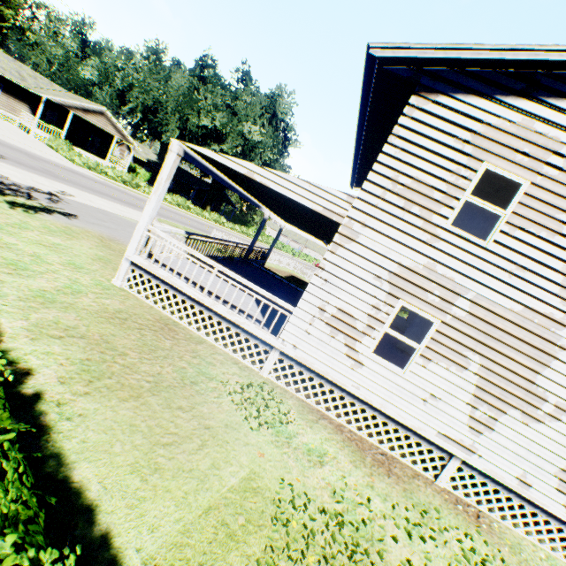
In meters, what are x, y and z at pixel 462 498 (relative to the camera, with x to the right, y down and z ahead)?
(4.33, 5.20, 6.84)

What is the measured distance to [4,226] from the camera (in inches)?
322

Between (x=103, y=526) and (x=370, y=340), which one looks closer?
(x=103, y=526)

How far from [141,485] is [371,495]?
421 cm

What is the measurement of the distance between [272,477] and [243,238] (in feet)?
140

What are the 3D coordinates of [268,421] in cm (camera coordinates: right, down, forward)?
(-30, 289, 591)

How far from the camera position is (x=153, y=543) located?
10.0ft

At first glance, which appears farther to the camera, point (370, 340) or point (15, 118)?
point (15, 118)

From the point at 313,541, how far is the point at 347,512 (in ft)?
3.47

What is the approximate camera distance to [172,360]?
622 centimetres

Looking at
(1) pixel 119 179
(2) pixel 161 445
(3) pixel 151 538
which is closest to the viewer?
(3) pixel 151 538

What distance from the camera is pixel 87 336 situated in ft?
18.3

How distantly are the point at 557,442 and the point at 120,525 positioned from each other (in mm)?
8581

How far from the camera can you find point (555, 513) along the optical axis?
6316mm

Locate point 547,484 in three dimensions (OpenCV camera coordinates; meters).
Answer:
(6.00, 4.56, 6.41)

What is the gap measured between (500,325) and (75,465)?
8.06m

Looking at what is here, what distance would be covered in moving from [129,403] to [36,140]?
129 ft

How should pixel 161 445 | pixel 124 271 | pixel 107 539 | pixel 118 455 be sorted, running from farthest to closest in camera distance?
pixel 124 271
pixel 161 445
pixel 118 455
pixel 107 539

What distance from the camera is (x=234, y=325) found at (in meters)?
7.75

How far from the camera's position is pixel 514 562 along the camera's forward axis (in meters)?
5.61

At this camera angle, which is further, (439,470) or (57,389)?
(439,470)

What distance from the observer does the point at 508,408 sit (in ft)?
21.2

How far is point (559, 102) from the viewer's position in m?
5.91
